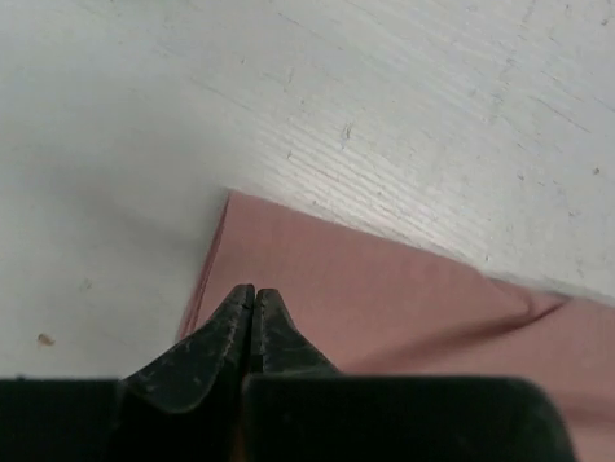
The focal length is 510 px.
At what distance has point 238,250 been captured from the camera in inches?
8.35

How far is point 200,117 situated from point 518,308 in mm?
160

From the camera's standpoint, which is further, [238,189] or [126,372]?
[238,189]

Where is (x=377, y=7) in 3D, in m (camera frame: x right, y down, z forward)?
(0.028, -0.091, 0.211)

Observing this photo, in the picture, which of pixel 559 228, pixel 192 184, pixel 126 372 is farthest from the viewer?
pixel 559 228

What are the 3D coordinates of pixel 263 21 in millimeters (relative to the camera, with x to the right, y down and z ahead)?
(-18, -84, 205)

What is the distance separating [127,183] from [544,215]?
0.180 metres

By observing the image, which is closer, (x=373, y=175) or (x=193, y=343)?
(x=193, y=343)

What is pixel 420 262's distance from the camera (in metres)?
0.222

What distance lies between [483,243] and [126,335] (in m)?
0.159

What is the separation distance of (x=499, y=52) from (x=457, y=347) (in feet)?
0.418

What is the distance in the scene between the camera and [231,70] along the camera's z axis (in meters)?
0.205

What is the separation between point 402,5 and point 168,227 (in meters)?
0.132

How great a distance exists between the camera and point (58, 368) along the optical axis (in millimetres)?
206

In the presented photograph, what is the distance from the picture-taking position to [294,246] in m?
0.215

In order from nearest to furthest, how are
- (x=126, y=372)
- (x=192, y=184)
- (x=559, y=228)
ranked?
(x=126, y=372) → (x=192, y=184) → (x=559, y=228)

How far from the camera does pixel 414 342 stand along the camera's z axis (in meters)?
0.225

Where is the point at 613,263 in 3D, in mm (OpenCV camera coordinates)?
(138, 15, 237)

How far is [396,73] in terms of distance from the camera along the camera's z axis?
8.44 inches

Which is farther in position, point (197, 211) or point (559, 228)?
point (559, 228)

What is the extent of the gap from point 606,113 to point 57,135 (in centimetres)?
23.2

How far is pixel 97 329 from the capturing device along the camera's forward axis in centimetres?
20.7

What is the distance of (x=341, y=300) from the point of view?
22.0cm
